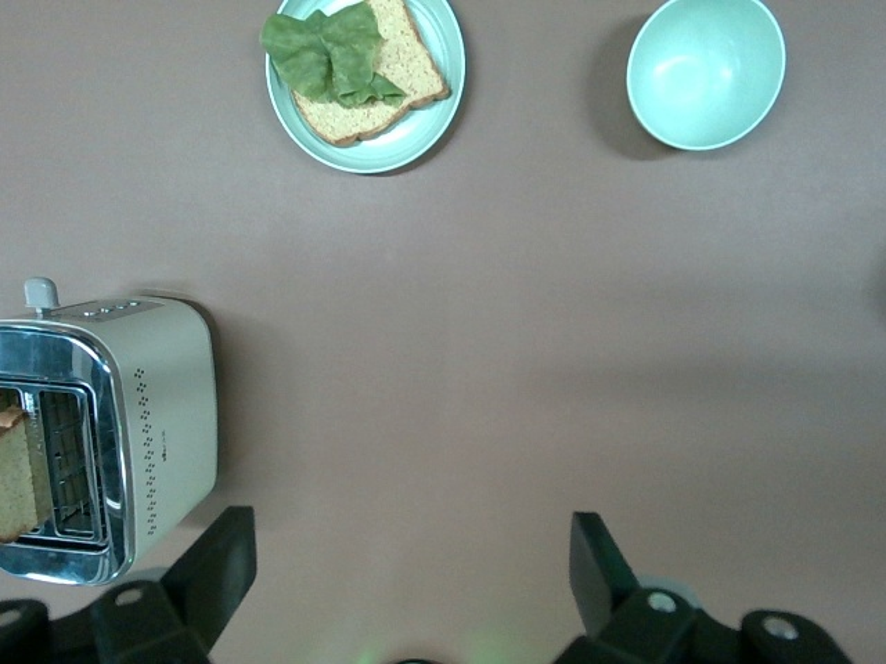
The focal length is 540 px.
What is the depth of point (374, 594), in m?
0.673
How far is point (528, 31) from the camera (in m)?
0.523
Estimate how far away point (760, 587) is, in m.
0.622
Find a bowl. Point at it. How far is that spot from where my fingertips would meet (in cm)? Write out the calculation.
Where the fingertips would meet: at (413, 540), depth ≈ 16.4 cm
Bowl: at (706, 62), depth ≈ 50.7 cm
Forward = object depth - fingertip depth = 50.7 - 16.4 = 34.3 cm
Right of the fingertips ≈ 25.7 cm
Down from the fingertips ≈ -32.5 cm
Total distance = √(forward² + right² + down²) = √(34.3² + 25.7² + (-32.5)²) = 53.8 cm
